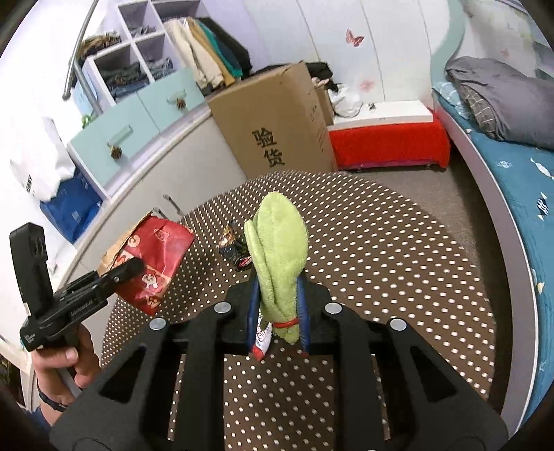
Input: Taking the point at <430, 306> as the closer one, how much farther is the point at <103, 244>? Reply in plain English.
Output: My estimate is 390 mm.
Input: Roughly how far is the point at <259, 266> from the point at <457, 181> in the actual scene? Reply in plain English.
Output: Around 1482 mm.
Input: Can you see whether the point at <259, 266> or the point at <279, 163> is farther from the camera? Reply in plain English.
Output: My answer is the point at <279, 163>.
